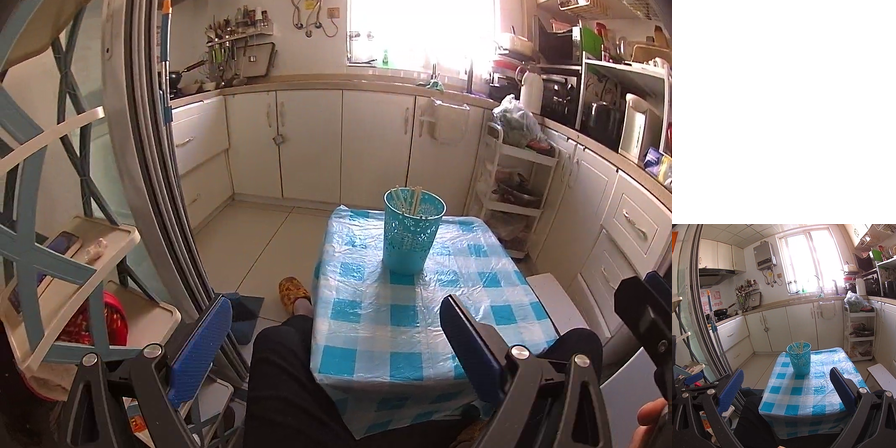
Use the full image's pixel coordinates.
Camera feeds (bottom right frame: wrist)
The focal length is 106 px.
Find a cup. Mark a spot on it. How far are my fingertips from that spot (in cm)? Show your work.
Where the fingertips would meet: at (787, 368), depth ~ 12.9 cm
Cup: at (799, 358), depth ~ 51.5 cm
Ahead = object depth - fingertip depth = 51.5 - 12.9 = 38.6 cm
Right of the fingertips ~ 6.2 cm
Down from the fingertips ~ 5.8 cm
Straight-line distance = sqrt(ahead**2 + right**2 + down**2) = sqrt(38.6**2 + 6.2**2 + 5.8**2) = 39.5 cm
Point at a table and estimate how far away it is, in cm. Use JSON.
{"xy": [804, 396], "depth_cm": 42.4}
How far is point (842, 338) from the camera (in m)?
1.286
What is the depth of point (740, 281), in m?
1.871
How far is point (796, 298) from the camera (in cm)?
176.4
